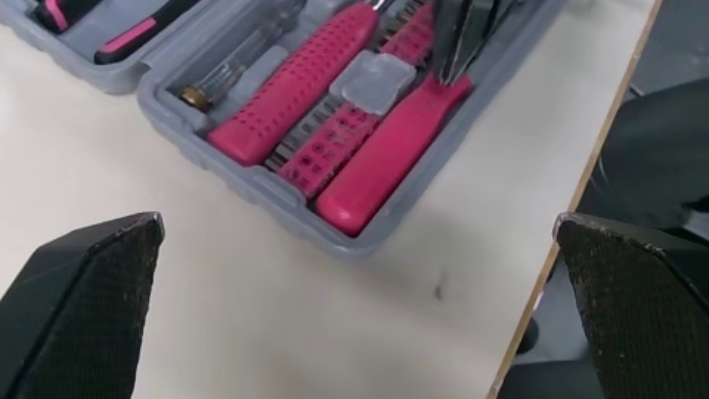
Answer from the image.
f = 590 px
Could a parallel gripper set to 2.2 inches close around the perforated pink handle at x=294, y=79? Yes.
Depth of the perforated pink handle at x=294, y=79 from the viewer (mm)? 251 millimeters.
